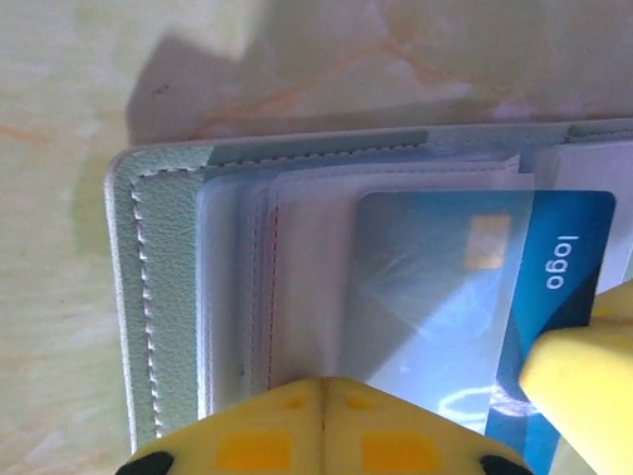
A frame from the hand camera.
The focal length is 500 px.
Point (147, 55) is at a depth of 65 mm.
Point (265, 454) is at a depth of 67 mm.
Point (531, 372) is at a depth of 105 mm.
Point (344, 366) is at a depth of 95 mm.
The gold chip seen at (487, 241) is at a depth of 95 mm.
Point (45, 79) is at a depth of 60 mm.
